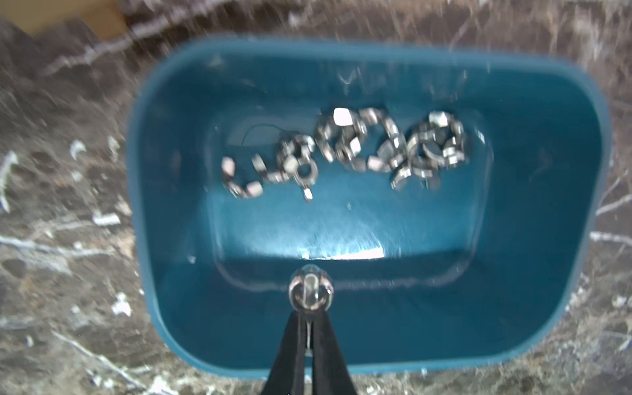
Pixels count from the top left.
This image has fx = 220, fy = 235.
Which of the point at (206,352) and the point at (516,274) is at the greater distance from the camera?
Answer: The point at (516,274)
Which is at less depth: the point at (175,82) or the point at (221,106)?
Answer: The point at (175,82)
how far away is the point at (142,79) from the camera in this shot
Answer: 151 mm
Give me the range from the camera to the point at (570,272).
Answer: 129 mm
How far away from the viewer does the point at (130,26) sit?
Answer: 144 mm
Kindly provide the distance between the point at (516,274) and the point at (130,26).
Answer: 310 mm
